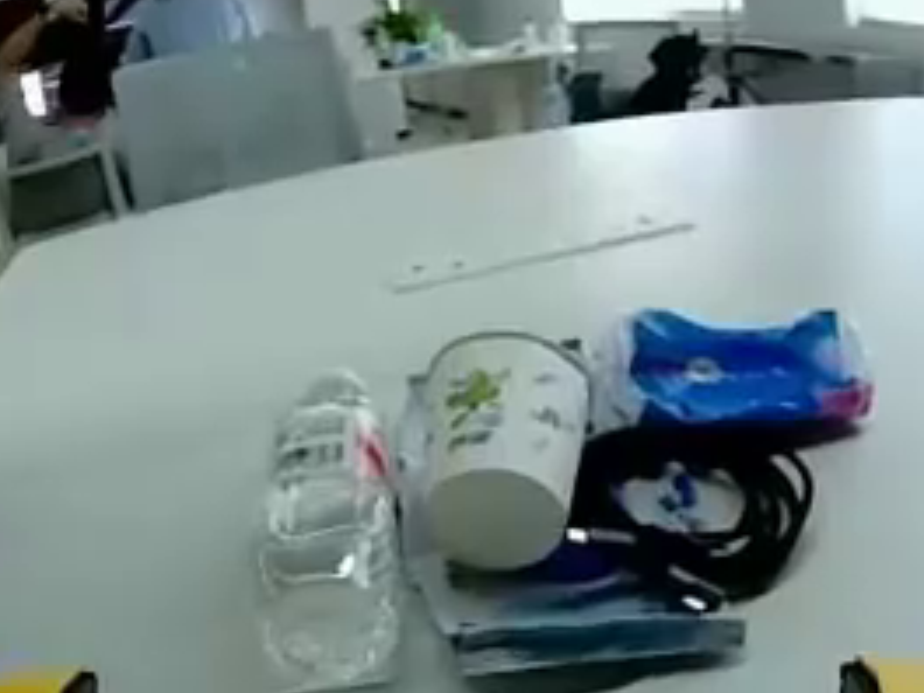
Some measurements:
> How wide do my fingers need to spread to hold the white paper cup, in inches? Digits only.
2.2
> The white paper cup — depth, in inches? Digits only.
11.1
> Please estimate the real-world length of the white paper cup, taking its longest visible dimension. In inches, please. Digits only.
3.8
